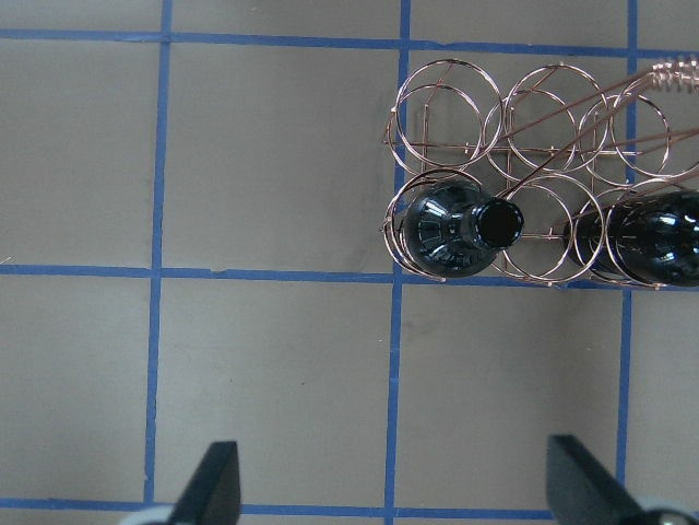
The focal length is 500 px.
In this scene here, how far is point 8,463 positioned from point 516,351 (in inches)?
20.80

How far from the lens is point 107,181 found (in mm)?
508

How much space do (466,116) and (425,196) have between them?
191 millimetres

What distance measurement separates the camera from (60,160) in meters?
0.507

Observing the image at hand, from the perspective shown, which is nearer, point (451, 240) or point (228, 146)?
point (451, 240)

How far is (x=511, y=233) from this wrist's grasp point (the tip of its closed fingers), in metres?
0.142

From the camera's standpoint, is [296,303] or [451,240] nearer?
[451,240]

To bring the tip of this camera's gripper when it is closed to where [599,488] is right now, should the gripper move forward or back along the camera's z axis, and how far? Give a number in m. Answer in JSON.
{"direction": "back", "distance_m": 0.044}

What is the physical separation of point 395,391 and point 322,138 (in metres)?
0.267

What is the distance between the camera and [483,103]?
0.515 meters

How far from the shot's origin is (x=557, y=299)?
51.5 cm

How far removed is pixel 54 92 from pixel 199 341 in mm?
291

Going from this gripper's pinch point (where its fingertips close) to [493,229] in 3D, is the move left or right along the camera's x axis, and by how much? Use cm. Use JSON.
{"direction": "right", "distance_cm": 6.0}

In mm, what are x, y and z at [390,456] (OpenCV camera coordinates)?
(35, 201, 513)

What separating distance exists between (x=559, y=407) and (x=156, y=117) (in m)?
0.504

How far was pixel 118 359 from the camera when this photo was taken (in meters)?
0.509

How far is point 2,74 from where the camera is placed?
0.506 meters

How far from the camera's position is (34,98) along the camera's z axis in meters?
0.506

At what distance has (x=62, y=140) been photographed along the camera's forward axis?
0.507m

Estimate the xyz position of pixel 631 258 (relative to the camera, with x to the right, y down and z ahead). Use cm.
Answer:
(21.1, 0.0, 38.5)

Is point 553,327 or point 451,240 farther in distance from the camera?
point 553,327

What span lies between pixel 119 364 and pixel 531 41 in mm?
532

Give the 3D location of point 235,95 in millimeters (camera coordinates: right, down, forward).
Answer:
(-122, -165, 510)

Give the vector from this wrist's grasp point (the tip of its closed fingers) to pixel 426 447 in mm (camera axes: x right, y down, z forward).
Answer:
(61, 132, 354)

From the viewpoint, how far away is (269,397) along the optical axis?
511 millimetres
